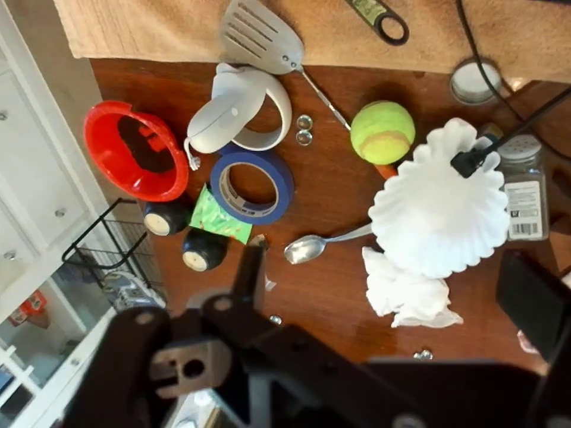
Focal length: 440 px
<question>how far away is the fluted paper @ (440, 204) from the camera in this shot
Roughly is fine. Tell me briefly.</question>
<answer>The camera is 46cm from the fluted paper @ (440, 204).</answer>
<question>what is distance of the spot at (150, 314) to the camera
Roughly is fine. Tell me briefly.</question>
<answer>Its depth is about 11cm.</answer>
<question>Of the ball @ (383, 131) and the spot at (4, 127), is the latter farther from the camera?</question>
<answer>yes</answer>
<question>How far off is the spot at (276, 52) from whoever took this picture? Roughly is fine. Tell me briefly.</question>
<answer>About 45cm from the camera.</answer>
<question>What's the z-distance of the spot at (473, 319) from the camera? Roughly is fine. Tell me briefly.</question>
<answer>Somewhere near 61cm.</answer>
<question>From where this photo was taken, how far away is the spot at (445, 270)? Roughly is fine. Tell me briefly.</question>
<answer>I'd say 48cm.</answer>
